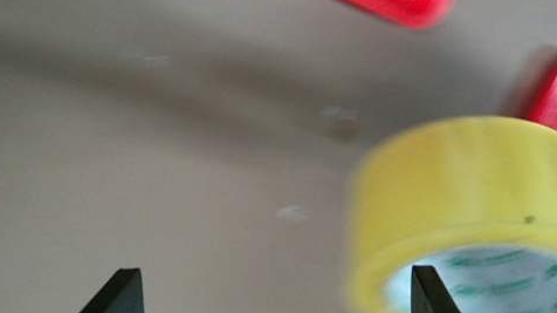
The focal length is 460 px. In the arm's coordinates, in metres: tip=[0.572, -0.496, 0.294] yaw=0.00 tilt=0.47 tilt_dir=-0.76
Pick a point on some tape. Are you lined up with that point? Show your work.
Tape: at (493, 201)
Going straight down, the gripper lands at: (184, 52)
Gap right in the picture ~ 0.136 m
Gap up in the picture ~ -0.030 m
Picture right, in the arm's axes = (cos(yaw), sin(yaw)) = (cos(0.00), sin(0.00)) = (1.000, 0.000)
Picture up, in the arm's axes = (-sin(yaw), cos(yaw)) = (0.000, 1.000)
Move = gap right * picture right + gap up * picture up = 0.136 * (1.000, 0.000) + (-0.030) * (0.000, 1.000) = (0.136, -0.030) m
New position = tip + move = (0.572, -0.496) + (0.136, -0.030) = (0.708, -0.526) m
Distance to move = sqrt(0.136**2 + (-0.030)**2) = 0.139 m
Lined up (within 0.02 m)? 0.139 >= 0.02, so no
